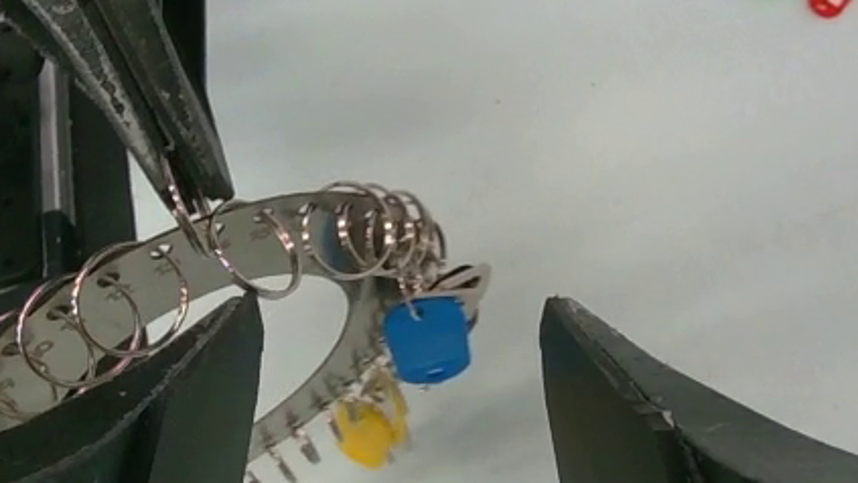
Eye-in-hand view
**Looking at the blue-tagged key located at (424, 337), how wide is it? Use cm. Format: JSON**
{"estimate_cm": 1.9}

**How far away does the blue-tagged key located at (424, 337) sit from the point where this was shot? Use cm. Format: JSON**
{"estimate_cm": 18.3}

